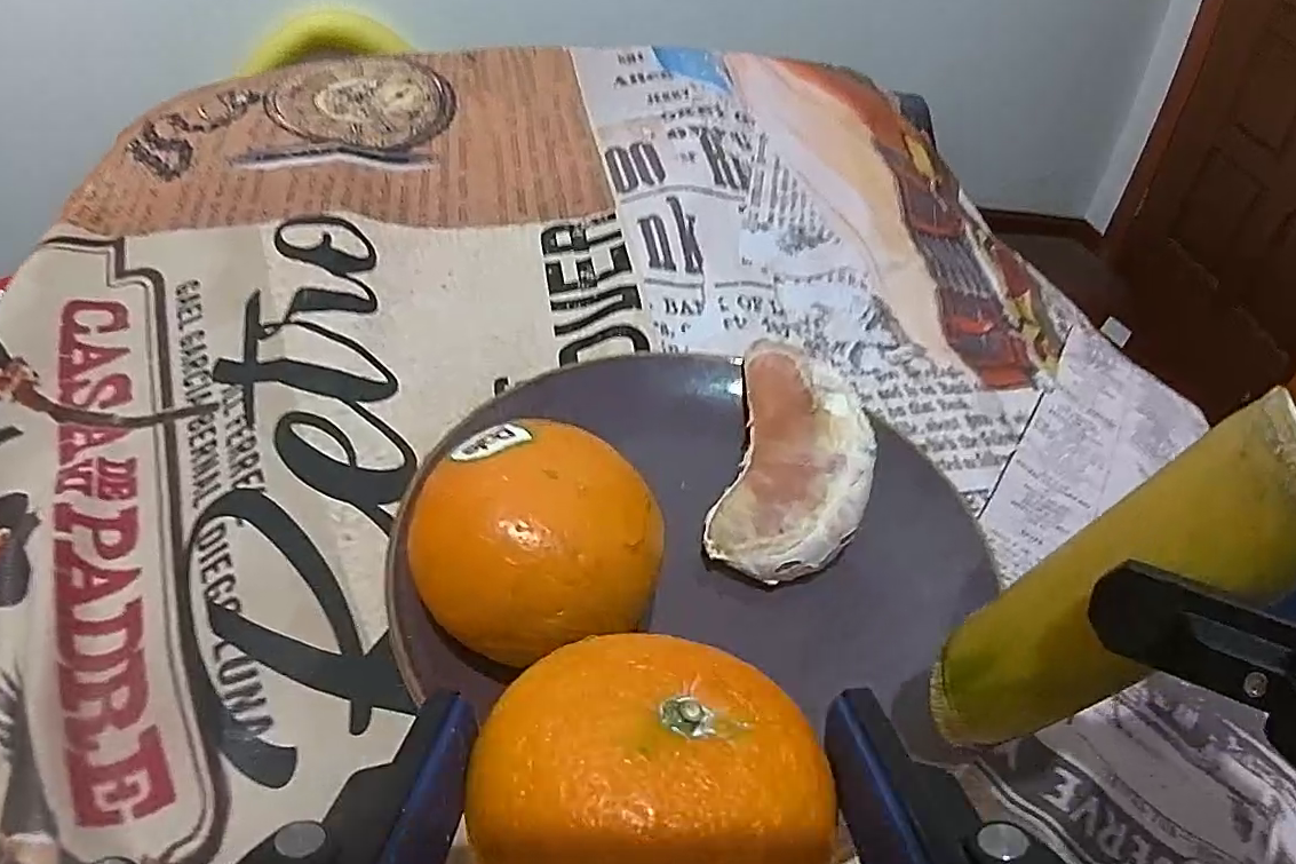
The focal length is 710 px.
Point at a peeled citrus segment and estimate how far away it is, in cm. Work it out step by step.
Pixel: (797, 483)
Edges: (744, 458), (872, 486)
Size in the image = √((872 − 744)² + (486 − 458)²) = 131 px
True size ≈ 4.6 cm
Distance = focal length × true size ÷ size in the image = 710 × 4.6 ÷ 131 = 24.9 cm
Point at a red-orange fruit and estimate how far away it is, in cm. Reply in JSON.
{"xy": [650, 853], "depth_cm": 8.9}
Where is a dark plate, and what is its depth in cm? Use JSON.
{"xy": [906, 586], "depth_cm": 22.5}
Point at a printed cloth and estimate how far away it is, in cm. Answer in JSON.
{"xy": [197, 426], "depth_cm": 23.8}
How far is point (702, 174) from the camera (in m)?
0.368
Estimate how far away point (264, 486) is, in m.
0.219
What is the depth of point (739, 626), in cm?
21.4
